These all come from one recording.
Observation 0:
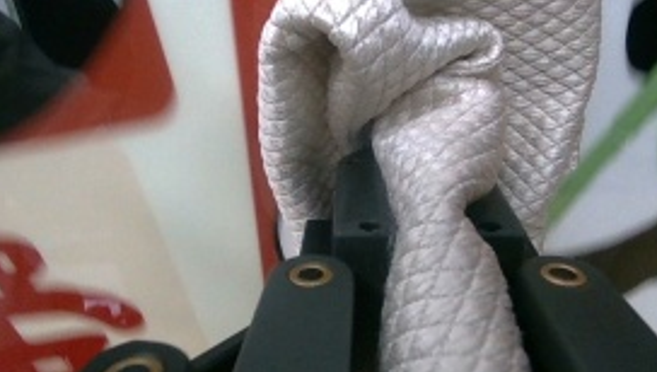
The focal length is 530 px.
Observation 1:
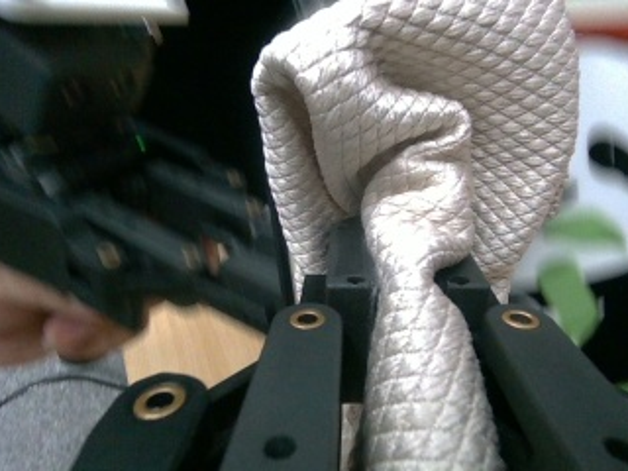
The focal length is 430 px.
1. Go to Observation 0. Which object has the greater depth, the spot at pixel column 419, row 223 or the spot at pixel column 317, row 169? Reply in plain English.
It's the spot at pixel column 317, row 169.
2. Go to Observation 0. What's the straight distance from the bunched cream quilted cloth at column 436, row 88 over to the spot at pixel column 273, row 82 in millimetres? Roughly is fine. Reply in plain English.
About 28 mm.
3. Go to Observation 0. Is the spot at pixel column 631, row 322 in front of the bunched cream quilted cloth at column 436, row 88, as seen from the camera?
Yes
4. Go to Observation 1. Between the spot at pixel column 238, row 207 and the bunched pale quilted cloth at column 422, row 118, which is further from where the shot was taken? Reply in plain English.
It would be the spot at pixel column 238, row 207.
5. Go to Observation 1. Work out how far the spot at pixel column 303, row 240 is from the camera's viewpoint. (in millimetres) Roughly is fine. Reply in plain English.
Close to 101 mm.
